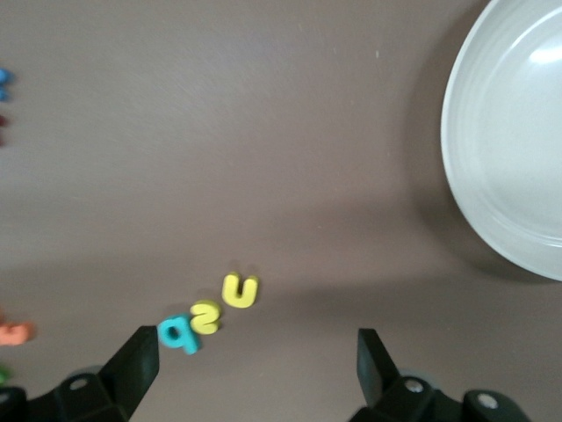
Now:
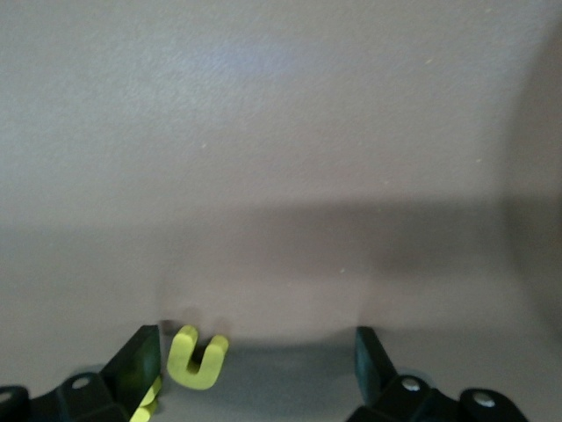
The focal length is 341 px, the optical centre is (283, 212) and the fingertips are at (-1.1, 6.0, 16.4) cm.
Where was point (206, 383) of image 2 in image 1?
[248, 302]
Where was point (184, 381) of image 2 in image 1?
[234, 303]
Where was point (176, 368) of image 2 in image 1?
[229, 296]
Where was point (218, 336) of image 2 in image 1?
[251, 275]
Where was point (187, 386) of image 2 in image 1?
[236, 306]
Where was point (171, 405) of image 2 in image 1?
[227, 323]
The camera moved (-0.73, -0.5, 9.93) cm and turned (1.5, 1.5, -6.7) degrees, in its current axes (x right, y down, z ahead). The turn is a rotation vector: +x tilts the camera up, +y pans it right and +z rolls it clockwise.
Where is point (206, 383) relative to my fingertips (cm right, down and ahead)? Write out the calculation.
Same point in image 1: (248, 302)
Lens distortion: small
Corrected for the turn = (248, 302) rotated by (-1.5, -1.5, 6.7) degrees = (228, 307)
Disparity in y = 307 - 383 = -76 px
Pixels from centre = 307 - 212 = 95 px
Depth = (focal length * move down - pixels from centre * move ahead) / disparity = (341 * (-0.5) - 95 * 9.93) / (-76) = (-170.5 - 943.35) / (-76) = -1113.85 / (-76) = 14.7 cm
Right of the camera = (x - centre x) * depth / focal length = (206 - 283) * 14.7 / 341 = -3.3 cm
Down from the camera = (y - centre y) * depth / focal length = (383 - 212) * 14.7 / 341 = 7.4 cm
Offset = (right, down, depth) - fingertips = (-3.3, 7.4, 14.7) - (-1.1, 6.0, 16.4) = (-2.2, 1.4, -1.7) cm
Between the fingers? maybe
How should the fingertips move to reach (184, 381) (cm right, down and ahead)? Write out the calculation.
Same point in image 1: (234, 303)
Lens distortion: small
Corrected for the turn = (234, 303) rotated by (-1.5, -1.5, 6.7) degrees = (214, 306)
Disparity in y = 306 - 381 = -75 px
Pixels from centre = 306 - 212 = 94 px
Depth = (focal length * move down - pixels from centre * move ahead) / disparity = (341 * (-0.5) - 94 * 9.93) / (-75) = (-170.5 - 933.42) / (-75) = -1103.92 / (-75) = 14.7 cm
Right of the camera = (x - centre x) * depth / focal length = (184 - 283) * 14.7 / 341 = -4.3 cm
Down from the camera = (y - centre y) * depth / focal length = (381 - 212) * 14.7 / 341 = 7.3 cm
Offset = (right, down, depth) - fingertips = (-4.3, 7.3, 14.7) - (-1.1, 6.0, 16.4) = (-3.2, 1.3, -1.7) cm
Between the fingers? maybe
